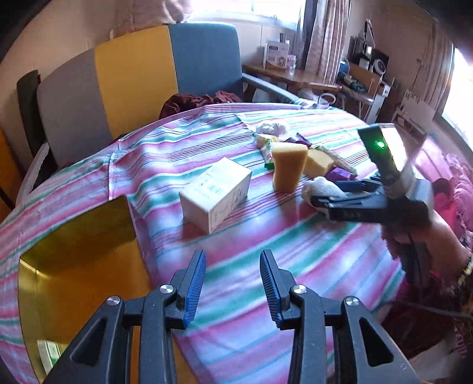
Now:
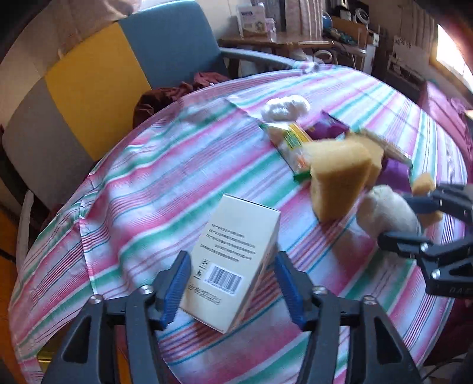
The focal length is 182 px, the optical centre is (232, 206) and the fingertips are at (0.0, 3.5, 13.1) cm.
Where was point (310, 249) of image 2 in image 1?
[266, 202]
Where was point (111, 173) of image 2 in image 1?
[144, 139]
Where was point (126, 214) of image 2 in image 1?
[153, 162]
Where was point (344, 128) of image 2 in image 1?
[308, 143]
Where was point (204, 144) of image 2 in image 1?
[214, 138]
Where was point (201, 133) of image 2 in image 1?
[213, 131]
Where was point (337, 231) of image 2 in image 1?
[286, 198]
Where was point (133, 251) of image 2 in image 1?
[153, 182]
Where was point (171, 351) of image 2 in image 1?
[159, 244]
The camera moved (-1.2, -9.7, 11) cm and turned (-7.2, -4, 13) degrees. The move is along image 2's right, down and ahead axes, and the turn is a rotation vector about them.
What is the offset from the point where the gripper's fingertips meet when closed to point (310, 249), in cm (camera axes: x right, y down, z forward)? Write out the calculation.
Match in image 1: (266, 202)
Lens distortion: small
With the camera's turn undone = (266, 202) rotated by (7.2, 4, -13) degrees = (275, 170)
Shift in y = 170 - 249 = -79 px
Pixels from centre = 170 - 206 = -36 px
Depth = (focal length · move down - pixels from centre · move ahead) / shift = (182 · (-9.7) - (-36) · 11) / (-79) = (-1765.4 - (-396)) / (-79) = -1369.4 / (-79) = 17.3 cm
Right of the camera ≈ 8.1 cm
Down from the camera ≈ 4.4 cm
From the fingertips = (right, down, depth) - fingertips = (8.1, 4.4, 17.3) - (0.0, 3.5, 13.1) = (8.1, 0.9, 4.2) cm
Is that point where the fingertips would close? no
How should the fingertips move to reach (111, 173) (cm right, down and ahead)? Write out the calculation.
Match in image 1: (144, 139)
Lens distortion: too large to triangulate
Depth ≈ 24.0 cm
Right of the camera ≈ -19.3 cm
Down from the camera ≈ -5.3 cm
From the fingertips = (right, down, depth) - fingertips = (-19.3, -5.3, 24.0) - (0.0, 3.5, 13.1) = (-19.3, -8.8, 10.9) cm
Is that point where the fingertips would close? no
